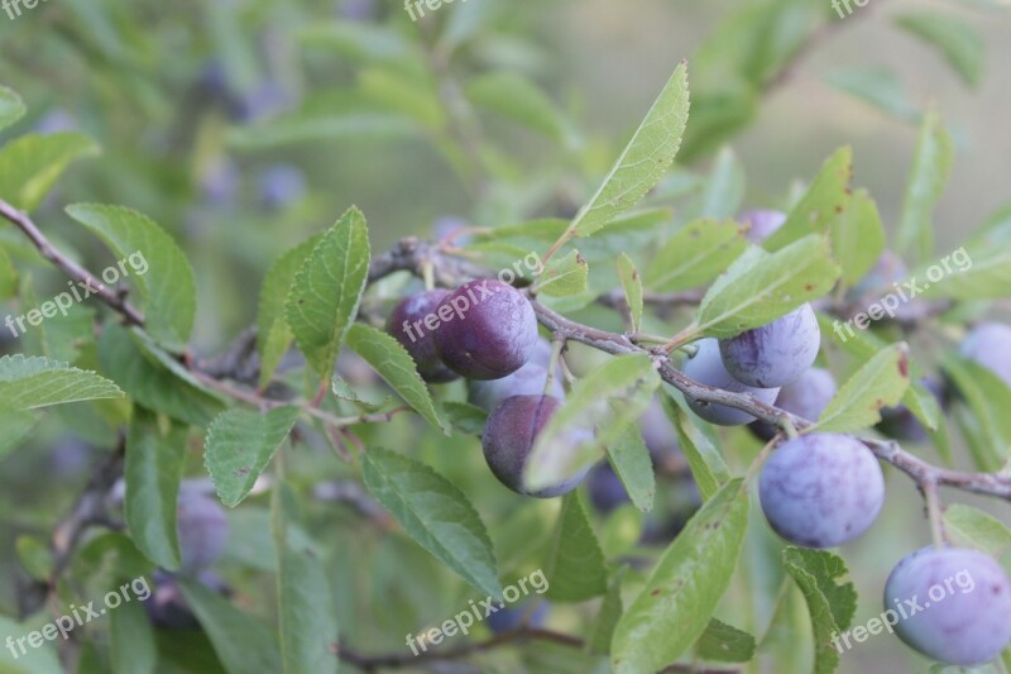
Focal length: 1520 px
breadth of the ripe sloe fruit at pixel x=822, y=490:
0.013 m.
